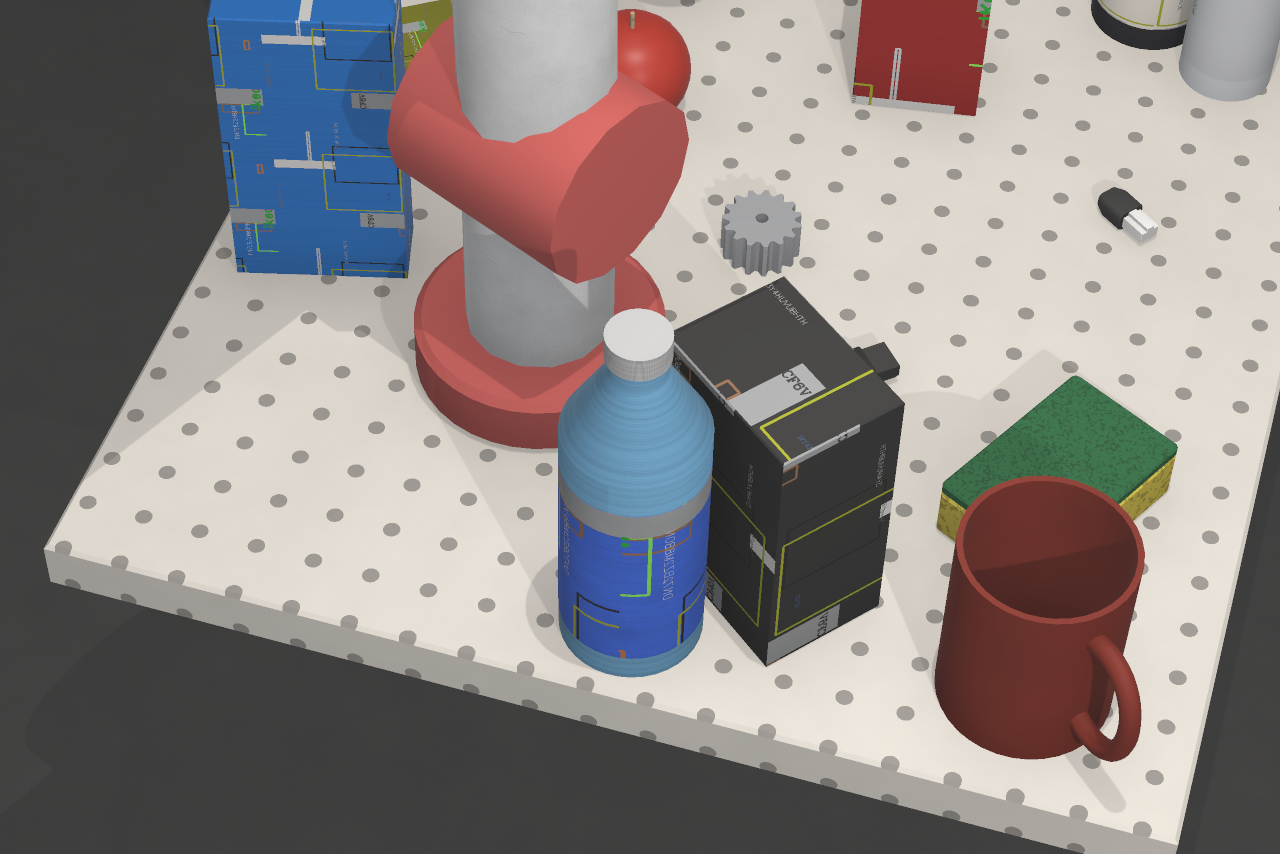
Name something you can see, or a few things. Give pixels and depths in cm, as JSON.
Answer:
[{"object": "box", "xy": [312, 135], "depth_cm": 150.1}, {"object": "plug", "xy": [1126, 214], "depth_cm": 160.4}]

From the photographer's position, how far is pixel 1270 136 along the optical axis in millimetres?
1660

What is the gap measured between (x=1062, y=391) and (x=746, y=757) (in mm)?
245

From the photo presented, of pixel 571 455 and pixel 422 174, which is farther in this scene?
pixel 422 174

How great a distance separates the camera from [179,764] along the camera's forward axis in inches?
90.23

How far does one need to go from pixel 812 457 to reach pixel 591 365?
0.682 feet

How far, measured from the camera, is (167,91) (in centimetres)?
276.4

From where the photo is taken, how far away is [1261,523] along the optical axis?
2.463 meters

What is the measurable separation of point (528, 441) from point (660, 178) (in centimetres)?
15.6

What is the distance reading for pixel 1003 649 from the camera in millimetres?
1336

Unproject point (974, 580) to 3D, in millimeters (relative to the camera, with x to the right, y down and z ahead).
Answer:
(146, 67, 1327)

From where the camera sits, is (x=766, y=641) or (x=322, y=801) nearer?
(x=766, y=641)

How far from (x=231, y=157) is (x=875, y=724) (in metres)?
0.429

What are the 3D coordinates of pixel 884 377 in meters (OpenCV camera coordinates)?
(0.123, -0.025, 1.531)

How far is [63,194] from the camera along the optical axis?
8.784 ft

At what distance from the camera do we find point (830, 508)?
1357 millimetres

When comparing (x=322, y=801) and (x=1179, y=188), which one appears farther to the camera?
(x=322, y=801)

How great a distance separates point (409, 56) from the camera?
1648 millimetres
